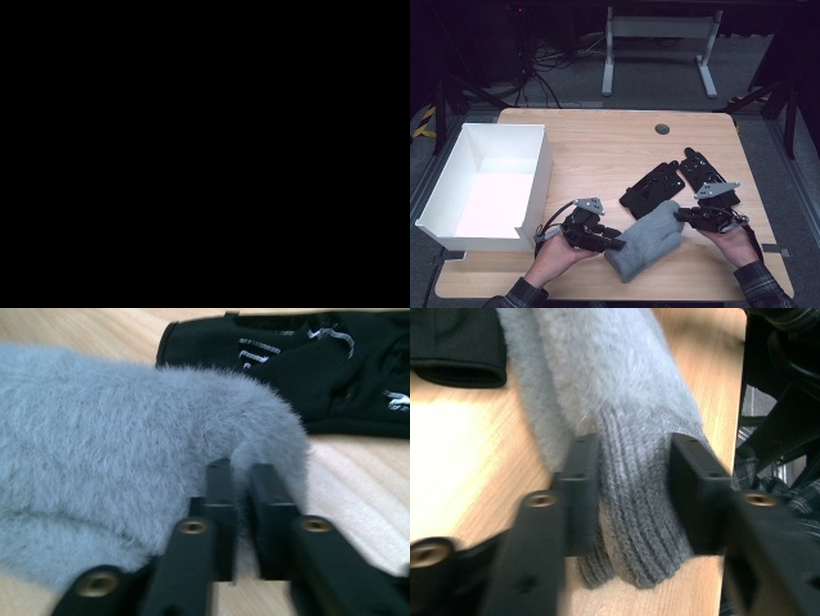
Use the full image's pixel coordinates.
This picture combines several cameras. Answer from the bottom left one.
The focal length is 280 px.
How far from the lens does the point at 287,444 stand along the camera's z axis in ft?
0.360

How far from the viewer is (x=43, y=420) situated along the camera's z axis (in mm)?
120

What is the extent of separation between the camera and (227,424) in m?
0.108

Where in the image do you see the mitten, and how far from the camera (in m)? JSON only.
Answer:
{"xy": [71, 467], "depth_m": 0.117}

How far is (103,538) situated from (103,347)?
167mm

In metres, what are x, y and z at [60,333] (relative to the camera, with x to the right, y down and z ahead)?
(-0.123, -0.110, 0.240)

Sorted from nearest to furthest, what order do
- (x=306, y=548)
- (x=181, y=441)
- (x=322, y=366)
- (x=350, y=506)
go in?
(x=306, y=548), (x=181, y=441), (x=350, y=506), (x=322, y=366)

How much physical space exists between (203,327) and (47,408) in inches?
4.65

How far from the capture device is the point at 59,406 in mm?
123

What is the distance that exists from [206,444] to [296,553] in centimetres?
5.5

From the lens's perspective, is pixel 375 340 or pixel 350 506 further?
pixel 375 340

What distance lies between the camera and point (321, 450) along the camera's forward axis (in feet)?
0.512

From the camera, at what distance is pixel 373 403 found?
0.152 m

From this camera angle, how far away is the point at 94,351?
0.223 m

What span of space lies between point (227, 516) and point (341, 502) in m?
0.094

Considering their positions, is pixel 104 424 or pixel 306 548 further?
pixel 104 424

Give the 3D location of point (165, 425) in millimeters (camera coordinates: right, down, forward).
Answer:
(-16, -15, 112)

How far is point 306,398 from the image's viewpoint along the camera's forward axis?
0.161m
